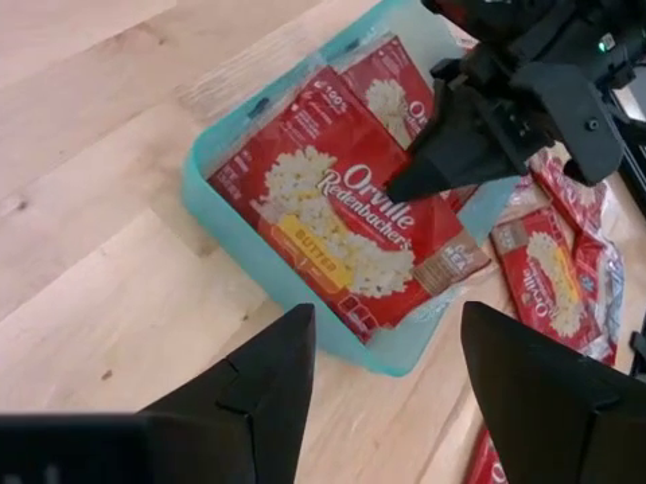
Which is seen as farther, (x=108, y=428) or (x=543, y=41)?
(x=543, y=41)

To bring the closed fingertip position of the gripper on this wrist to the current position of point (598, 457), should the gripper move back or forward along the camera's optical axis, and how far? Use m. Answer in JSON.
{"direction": "back", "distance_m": 0.054}

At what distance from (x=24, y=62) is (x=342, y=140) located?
183 millimetres

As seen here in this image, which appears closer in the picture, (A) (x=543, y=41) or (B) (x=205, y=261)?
(A) (x=543, y=41)

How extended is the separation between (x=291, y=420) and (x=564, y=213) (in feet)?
1.697

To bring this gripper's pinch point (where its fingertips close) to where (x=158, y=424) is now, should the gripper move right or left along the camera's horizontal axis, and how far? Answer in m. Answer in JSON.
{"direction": "left", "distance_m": 0.031}

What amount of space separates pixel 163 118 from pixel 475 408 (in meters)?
0.342

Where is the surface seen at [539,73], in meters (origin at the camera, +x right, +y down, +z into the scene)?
(0.087, -0.068, 0.170)

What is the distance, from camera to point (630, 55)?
214mm

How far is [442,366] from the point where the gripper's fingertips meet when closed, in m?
0.286

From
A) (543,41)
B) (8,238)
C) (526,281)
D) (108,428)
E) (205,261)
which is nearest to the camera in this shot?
(108,428)

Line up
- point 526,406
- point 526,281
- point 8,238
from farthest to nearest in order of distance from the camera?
point 526,281, point 8,238, point 526,406

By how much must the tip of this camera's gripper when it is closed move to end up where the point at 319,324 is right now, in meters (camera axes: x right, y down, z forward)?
(-0.019, 0.033, 0.173)

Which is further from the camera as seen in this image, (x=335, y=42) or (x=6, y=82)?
(x=335, y=42)

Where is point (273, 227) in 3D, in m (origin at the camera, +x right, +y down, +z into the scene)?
(-0.031, -0.009, 0.279)

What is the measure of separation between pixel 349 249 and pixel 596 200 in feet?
1.424

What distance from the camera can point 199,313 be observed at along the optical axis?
0.276 meters

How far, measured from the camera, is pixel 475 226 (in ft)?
1.173

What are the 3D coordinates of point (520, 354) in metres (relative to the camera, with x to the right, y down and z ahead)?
(0.034, 0.020, 0.073)

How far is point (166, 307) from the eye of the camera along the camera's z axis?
0.877 feet

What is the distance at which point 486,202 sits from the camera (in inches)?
14.70

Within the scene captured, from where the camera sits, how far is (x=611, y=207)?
578 millimetres

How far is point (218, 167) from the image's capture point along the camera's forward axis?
0.273m

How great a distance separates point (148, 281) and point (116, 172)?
0.223 ft

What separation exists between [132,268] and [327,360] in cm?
14.4

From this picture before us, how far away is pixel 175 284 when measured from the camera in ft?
0.894

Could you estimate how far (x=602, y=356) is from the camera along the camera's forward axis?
18.12 inches
